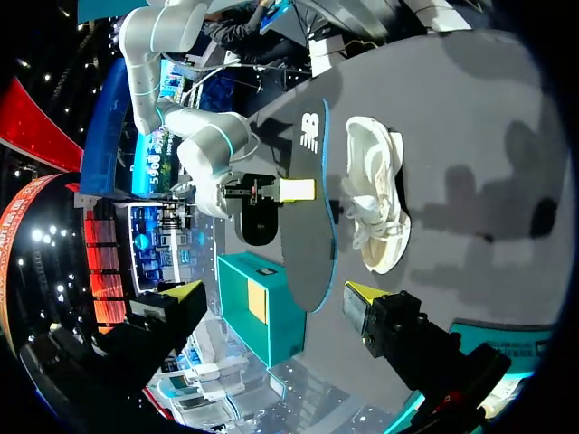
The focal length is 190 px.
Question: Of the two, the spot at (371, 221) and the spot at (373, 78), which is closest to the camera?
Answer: spot at (371, 221)

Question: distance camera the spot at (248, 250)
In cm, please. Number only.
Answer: 80.4

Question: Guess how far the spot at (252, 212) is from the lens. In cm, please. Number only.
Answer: 28.5

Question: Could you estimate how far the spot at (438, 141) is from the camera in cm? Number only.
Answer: 24.5

